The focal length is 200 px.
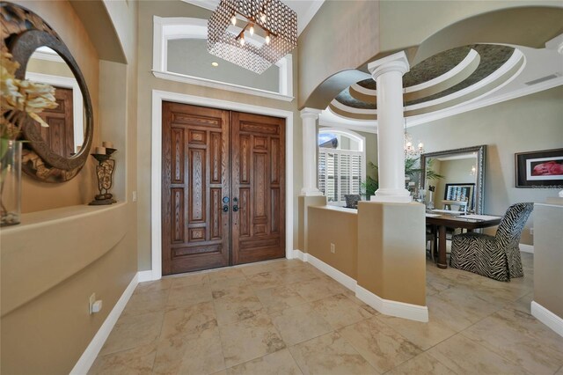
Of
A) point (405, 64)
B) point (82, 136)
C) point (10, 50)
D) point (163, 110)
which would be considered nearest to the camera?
point (10, 50)

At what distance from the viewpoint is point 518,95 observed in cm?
396

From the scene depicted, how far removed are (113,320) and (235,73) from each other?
3.46 meters

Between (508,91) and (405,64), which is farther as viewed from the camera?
(508,91)

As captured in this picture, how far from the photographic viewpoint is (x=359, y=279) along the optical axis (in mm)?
2244

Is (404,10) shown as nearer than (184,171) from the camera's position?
Yes

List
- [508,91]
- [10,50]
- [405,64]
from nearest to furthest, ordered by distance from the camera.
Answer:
1. [10,50]
2. [405,64]
3. [508,91]

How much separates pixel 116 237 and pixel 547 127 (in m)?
6.66

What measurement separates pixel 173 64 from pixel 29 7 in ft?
6.43

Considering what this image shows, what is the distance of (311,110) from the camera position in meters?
3.38

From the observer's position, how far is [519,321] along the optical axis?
183 cm

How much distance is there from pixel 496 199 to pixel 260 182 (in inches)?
193

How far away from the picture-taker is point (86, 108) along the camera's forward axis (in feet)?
5.64

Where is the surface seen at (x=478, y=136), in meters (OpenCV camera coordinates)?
(4.40, -1.15, 4.54)

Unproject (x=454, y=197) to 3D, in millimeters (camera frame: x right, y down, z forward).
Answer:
(4087, 239, 4789)

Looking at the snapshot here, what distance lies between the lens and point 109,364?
4.52 feet

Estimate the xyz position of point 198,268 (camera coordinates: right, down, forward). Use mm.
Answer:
(-1196, 1171, 2914)

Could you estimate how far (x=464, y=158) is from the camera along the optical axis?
4.76 m

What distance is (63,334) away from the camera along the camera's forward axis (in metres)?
1.16

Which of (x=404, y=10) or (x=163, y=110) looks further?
(x=163, y=110)

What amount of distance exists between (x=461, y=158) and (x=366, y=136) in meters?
2.61

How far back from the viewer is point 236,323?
181 centimetres

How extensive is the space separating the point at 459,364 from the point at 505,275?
206cm
